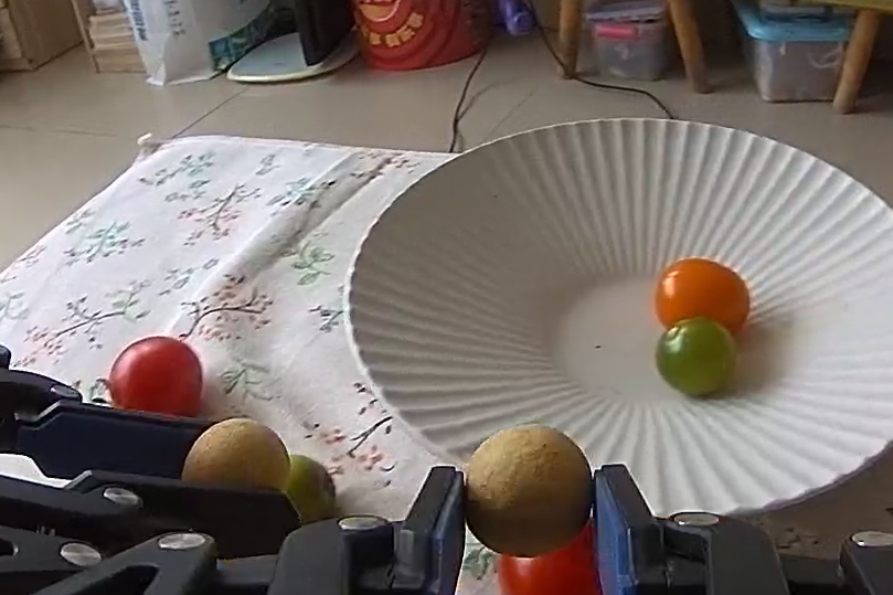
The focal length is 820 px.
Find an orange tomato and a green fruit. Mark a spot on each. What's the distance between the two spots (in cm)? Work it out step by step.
Orange tomato: pixel (695, 285), depth ≈ 28.8 cm
Green fruit: pixel (695, 354), depth ≈ 26.7 cm
Offset across the image ≈ 2.4 cm
Depth offset = 28.8 - 26.7 = 2.1 cm
Total distance = √(offset across the image² + depth offset²) = √(2.4² + 2.1²) = 3.2 cm
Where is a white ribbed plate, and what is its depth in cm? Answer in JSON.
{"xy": [506, 279], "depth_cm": 31.5}
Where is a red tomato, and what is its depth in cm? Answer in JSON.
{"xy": [156, 374], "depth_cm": 29.3}
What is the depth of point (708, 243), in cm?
32.8
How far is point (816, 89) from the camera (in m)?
1.14
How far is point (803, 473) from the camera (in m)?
0.21
